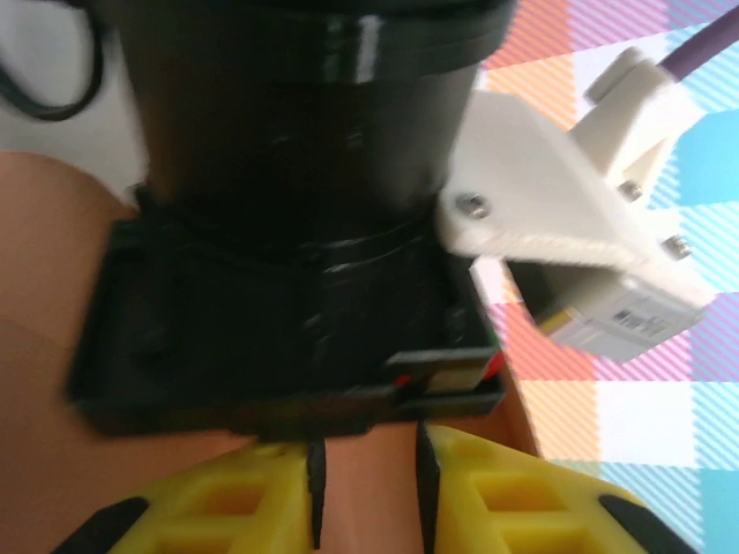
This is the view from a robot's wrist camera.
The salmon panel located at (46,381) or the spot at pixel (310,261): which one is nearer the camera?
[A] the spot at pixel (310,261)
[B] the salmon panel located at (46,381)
A

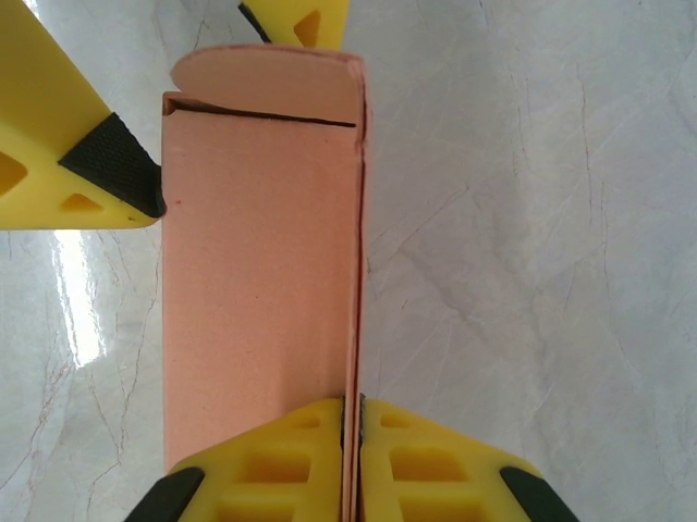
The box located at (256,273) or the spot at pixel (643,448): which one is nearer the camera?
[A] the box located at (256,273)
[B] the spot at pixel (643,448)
A

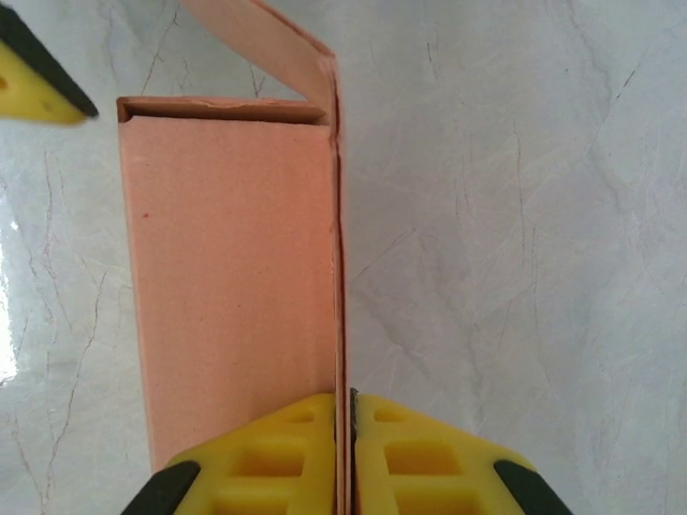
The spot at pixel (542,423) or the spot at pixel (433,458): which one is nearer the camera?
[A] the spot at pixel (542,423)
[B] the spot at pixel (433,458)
B

